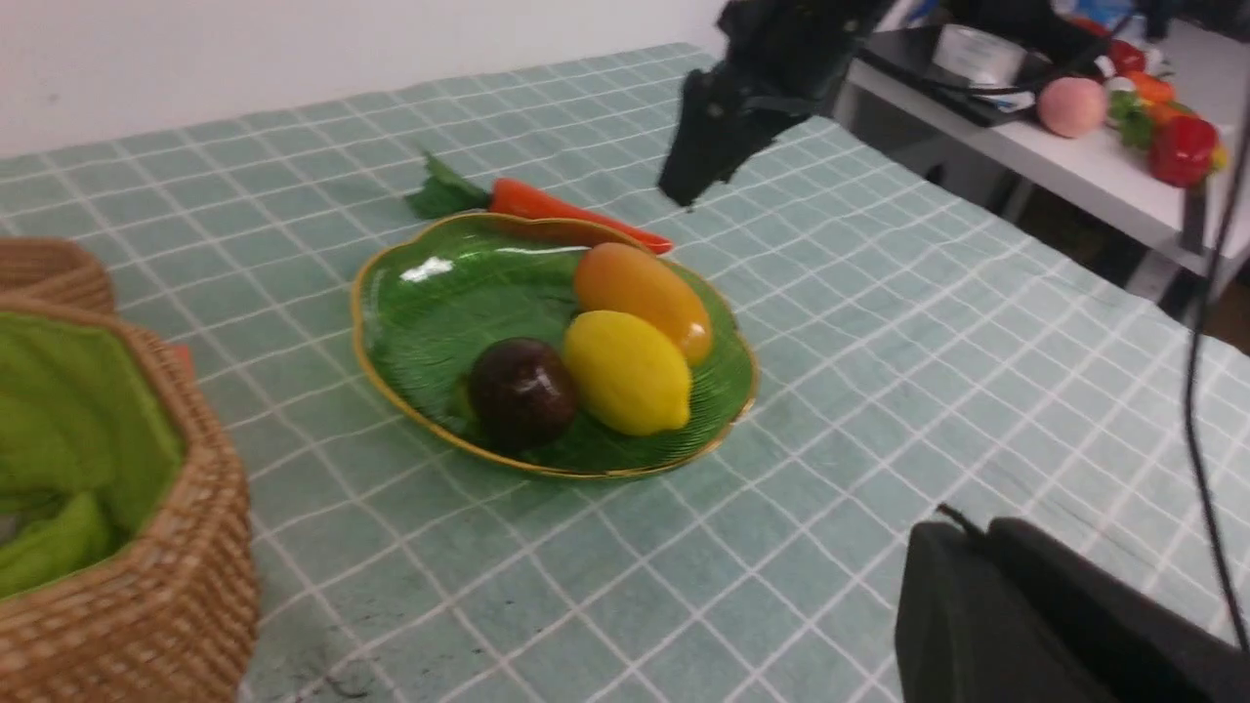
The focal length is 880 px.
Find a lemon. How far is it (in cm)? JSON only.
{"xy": [622, 359], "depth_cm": 50.0}
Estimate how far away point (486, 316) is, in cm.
57.5
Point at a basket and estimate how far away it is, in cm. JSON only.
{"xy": [132, 631], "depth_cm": 27.5}
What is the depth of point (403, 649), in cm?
39.8
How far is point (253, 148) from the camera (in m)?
0.684
